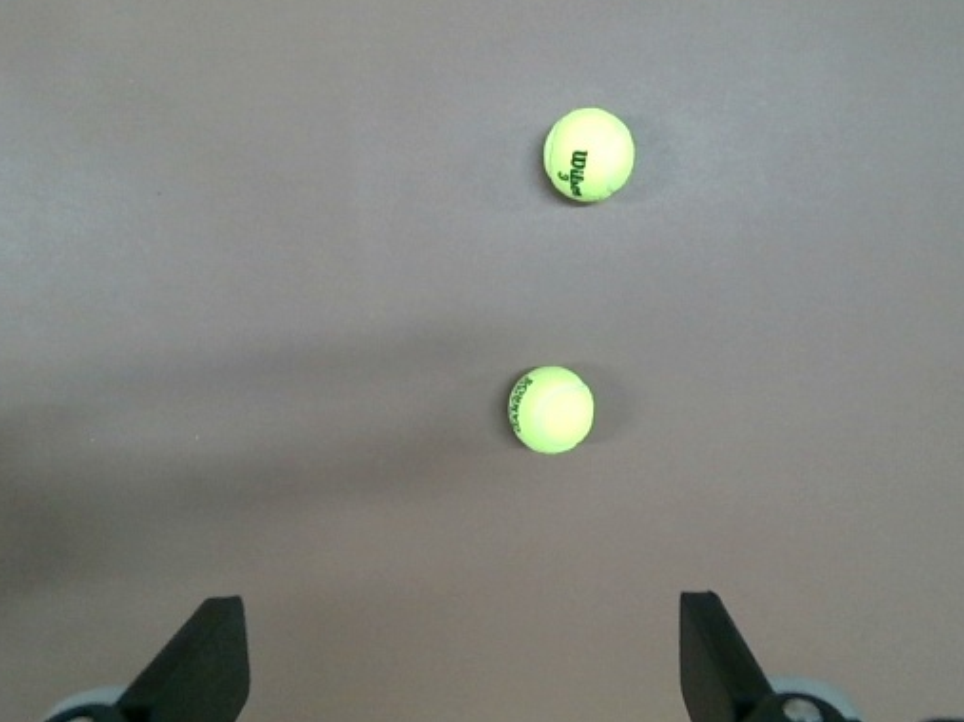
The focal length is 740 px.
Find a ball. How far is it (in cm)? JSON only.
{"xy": [552, 401], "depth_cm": 55.1}
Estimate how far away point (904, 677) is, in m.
0.649
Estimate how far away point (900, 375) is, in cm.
61.1
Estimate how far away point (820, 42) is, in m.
0.574
